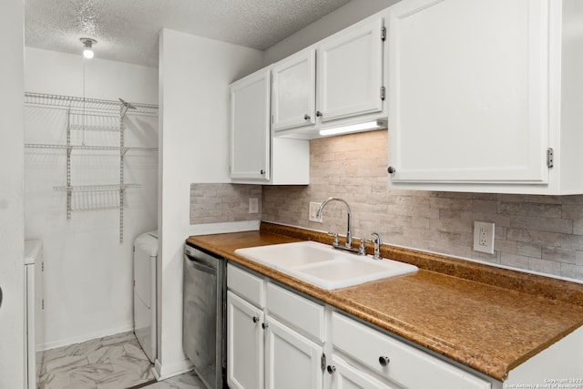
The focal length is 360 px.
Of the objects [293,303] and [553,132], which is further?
[293,303]

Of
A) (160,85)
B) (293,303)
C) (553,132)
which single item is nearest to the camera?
(553,132)

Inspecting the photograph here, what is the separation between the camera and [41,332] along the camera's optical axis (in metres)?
2.55

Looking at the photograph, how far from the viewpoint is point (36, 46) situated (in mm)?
2801

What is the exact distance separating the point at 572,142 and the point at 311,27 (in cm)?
179

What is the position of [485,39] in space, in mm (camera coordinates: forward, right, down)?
(1209, 651, -518)

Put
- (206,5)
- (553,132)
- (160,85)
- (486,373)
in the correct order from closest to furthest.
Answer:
1. (486,373)
2. (553,132)
3. (206,5)
4. (160,85)

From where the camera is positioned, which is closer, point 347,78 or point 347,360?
point 347,360

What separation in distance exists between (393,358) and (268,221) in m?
1.90

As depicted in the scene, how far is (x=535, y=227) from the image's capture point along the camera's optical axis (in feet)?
4.49

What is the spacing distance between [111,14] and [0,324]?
189cm

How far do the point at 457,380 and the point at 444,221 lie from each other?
87 centimetres

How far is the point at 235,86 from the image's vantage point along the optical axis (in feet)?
8.68

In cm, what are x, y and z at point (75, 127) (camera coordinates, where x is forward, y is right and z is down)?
(296, -177, -54)

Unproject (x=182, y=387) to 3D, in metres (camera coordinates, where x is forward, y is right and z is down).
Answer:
(2.39, -0.72, 1.28)

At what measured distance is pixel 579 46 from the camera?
1105mm

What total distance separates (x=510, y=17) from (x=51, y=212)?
10.6ft

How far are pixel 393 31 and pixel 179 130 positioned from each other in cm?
162

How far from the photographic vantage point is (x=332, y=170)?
7.56 feet

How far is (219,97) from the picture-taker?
272 cm

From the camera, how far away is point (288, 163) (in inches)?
93.4

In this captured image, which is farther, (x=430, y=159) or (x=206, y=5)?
(x=206, y=5)

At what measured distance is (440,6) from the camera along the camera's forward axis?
4.38 feet
